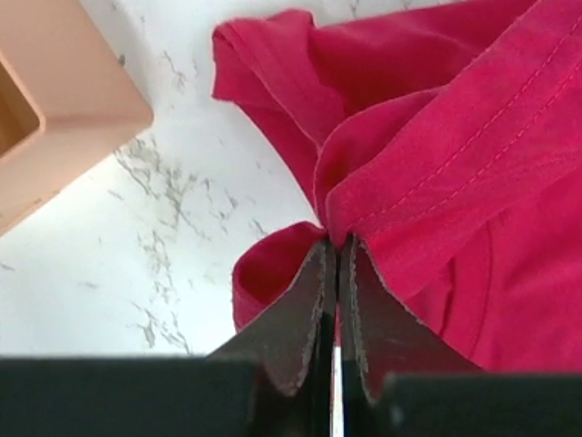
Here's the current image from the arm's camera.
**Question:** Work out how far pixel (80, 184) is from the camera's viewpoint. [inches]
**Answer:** 12.2 in

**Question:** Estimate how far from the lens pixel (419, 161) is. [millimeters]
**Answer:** 151 mm

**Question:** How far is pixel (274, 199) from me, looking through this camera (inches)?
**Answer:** 11.4 in

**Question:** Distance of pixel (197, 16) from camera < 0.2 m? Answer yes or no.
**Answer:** No

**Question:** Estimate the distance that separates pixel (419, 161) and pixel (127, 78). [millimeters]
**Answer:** 185 mm

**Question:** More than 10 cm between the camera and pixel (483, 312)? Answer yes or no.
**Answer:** Yes

